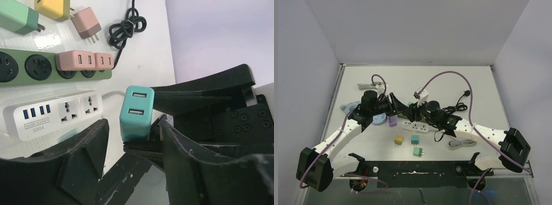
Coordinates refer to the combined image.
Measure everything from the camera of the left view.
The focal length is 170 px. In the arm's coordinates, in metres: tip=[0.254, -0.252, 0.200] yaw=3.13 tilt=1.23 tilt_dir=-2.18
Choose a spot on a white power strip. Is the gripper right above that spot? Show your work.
White power strip: at (55, 114)
Spot straight below the gripper: (39, 114)
Error right in the image ≈ 0.024 m
Error up in the image ≈ -0.001 m
Image right, in the arm's axes = (cos(yaw), sin(yaw)) = (cos(3.13), sin(3.13)) = (-1.000, 0.012)
Image up, in the arm's axes = (-sin(yaw), cos(yaw)) = (-0.012, -1.000)
Move = error right × image right + error up × image up = 0.024 × (-1.000, 0.012) + (-0.001) × (-0.012, -1.000) = (-0.024, 0.001) m
Goal = tip + move = (0.254, -0.252) + (-0.024, 0.001) = (0.230, -0.251) m
Length of the move = √((-0.024)² + 0.001²) = 0.024 m
Lined up (within 0.02 m)? 0.024 ≥ 0.02, so no
